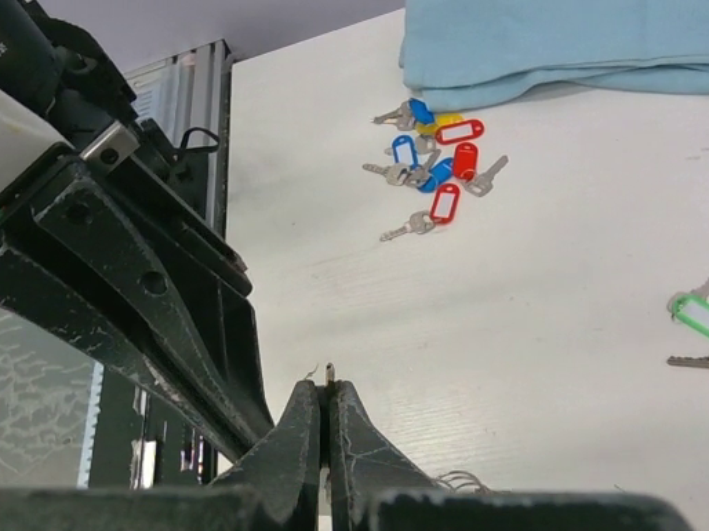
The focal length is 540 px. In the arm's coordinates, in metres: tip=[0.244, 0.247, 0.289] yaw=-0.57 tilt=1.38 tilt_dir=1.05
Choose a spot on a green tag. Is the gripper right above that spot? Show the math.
Green tag: at (704, 317)
Spot straight below the gripper: (434, 528)
Gap right in the image ≈ 0.214 m
Gap up in the image ≈ 0.138 m
Image right, in the arm's axes = (cos(yaw), sin(yaw)) = (cos(-0.57), sin(-0.57)) = (0.842, -0.540)
Image up, in the arm's axes = (-sin(yaw), cos(yaw)) = (0.540, 0.842)
Move = gap right * image right + gap up * image up = 0.214 * (0.842, -0.540) + 0.138 * (0.540, 0.842) = (0.255, 0.001) m
Goal = tip + move = (0.244, 0.247) + (0.255, 0.001) = (0.499, 0.248) m
Distance to move = sqrt(0.255^2 + 0.001^2) = 0.255 m
Lined up (within 0.02 m)? 0.255 >= 0.02, so no
